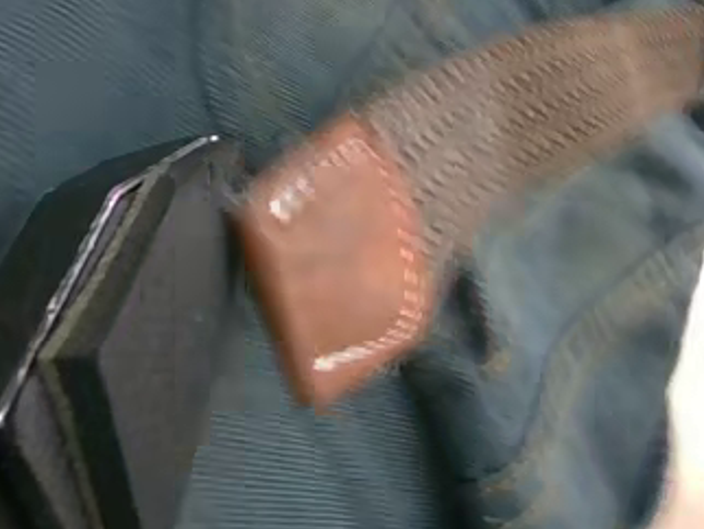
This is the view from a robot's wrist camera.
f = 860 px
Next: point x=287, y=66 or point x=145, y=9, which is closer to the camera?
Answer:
Point x=145, y=9, I think.
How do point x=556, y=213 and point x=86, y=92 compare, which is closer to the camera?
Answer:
Point x=86, y=92, by the look of it.
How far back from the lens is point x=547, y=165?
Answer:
16.1 centimeters, roughly.
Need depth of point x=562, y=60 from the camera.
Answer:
Point x=562, y=60 sits about 16.7 centimeters away.
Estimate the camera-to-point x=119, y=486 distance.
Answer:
Close to 7.0 centimeters.
